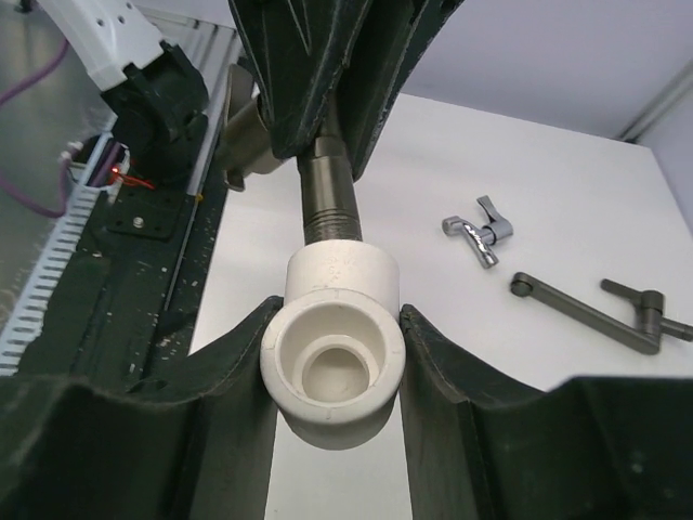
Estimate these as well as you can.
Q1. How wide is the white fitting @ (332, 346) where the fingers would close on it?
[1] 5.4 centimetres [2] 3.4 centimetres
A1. 2

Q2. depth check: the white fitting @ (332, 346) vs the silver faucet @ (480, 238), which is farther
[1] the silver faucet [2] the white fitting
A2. 1

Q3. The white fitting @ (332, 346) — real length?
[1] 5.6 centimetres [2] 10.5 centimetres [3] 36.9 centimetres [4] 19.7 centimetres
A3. 1

